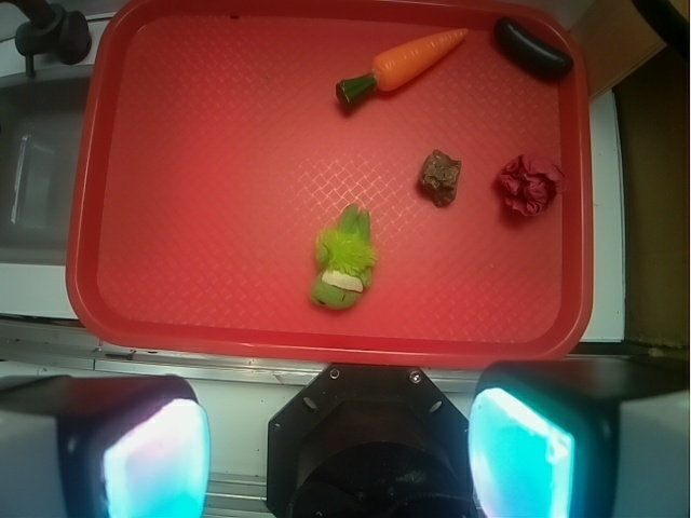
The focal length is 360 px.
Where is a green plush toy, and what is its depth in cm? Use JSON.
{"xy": [343, 260], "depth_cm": 25.2}
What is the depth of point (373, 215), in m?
0.285
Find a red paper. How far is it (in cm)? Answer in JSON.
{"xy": [529, 183], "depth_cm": 25.6}
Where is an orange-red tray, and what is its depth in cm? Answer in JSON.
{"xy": [217, 130], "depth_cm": 28.8}
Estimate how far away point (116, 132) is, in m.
0.288
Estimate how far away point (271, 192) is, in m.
0.285
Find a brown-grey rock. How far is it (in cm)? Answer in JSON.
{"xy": [439, 176], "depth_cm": 26.7}
